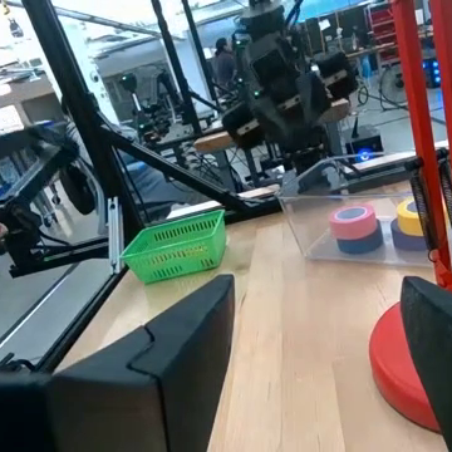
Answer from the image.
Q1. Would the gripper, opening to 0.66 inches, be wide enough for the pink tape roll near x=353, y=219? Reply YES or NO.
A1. NO

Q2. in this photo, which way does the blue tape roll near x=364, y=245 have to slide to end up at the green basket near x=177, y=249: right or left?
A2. Left

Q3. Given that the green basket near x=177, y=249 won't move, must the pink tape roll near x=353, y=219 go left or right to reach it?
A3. Left

